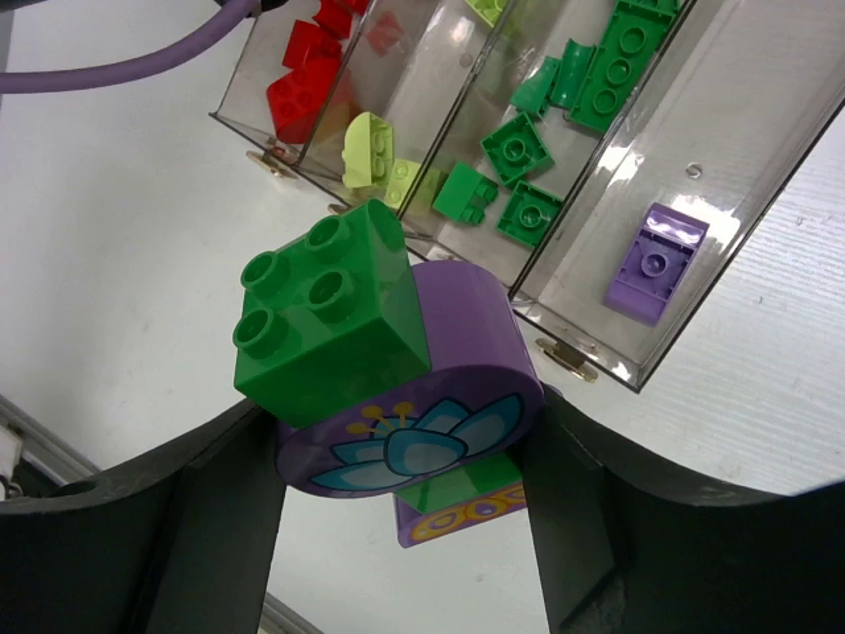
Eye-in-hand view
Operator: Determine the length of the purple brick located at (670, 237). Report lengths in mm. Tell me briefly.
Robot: Roughly 61mm at its longest.
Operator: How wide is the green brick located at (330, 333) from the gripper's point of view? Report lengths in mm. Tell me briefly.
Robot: 39mm or so.
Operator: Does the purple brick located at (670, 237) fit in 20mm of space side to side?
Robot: no
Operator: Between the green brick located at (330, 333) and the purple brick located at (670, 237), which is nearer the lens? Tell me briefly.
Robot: The green brick, by the look of it.
